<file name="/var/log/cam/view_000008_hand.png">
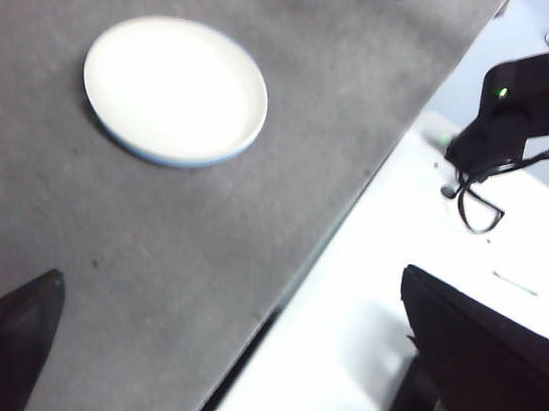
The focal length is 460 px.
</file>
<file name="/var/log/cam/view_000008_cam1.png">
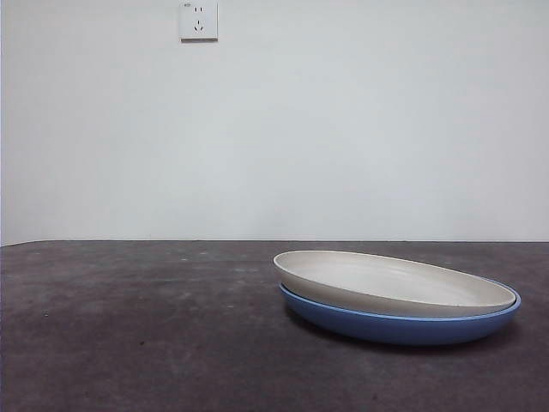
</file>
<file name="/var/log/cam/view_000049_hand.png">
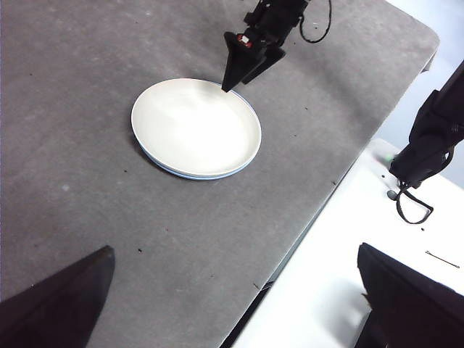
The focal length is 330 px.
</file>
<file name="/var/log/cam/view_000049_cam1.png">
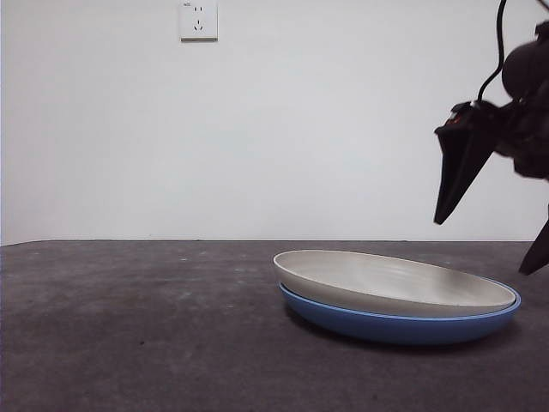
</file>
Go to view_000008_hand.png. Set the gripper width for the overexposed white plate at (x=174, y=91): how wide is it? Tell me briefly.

Probably around 20.1 cm.

